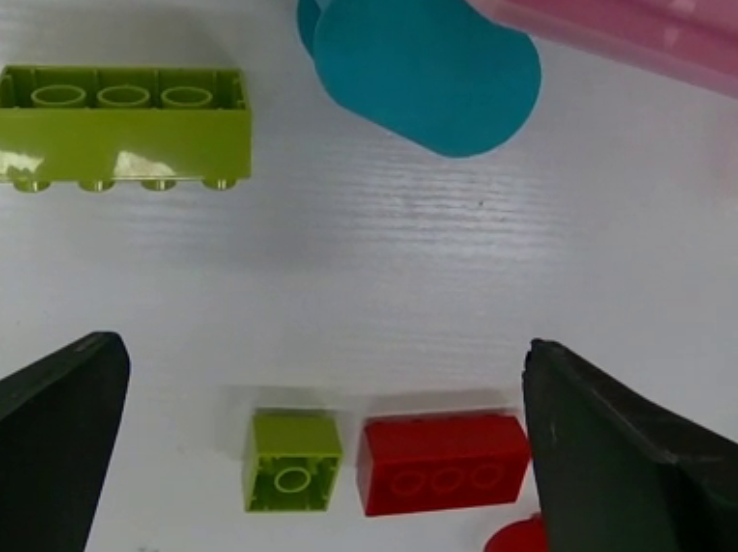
To line up the gripper with the long lime green brick at (95,126), which way, right or left, should the long lime green brick at (95,126) be moved in the camera's view?
[A] right [B] left
A
Suppose a gust pushed the long lime green brick at (95,126) leftward in the camera's view. Would that bring it nearer to the small lime green brick at (292,462) side to side?
[A] yes [B] no
B
By the rule that equal-sized things look smaller with distance, which of two equal-sized objects at these positions would seem smallest, the long lime green brick at (95,126) or the small lime green brick at (292,462)?
[A] the long lime green brick [B] the small lime green brick
B
